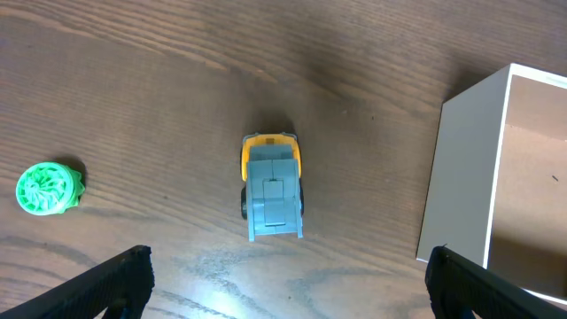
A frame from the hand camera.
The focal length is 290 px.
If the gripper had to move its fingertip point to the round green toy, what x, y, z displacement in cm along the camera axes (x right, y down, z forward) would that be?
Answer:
(-22.8, -0.5, 18.2)
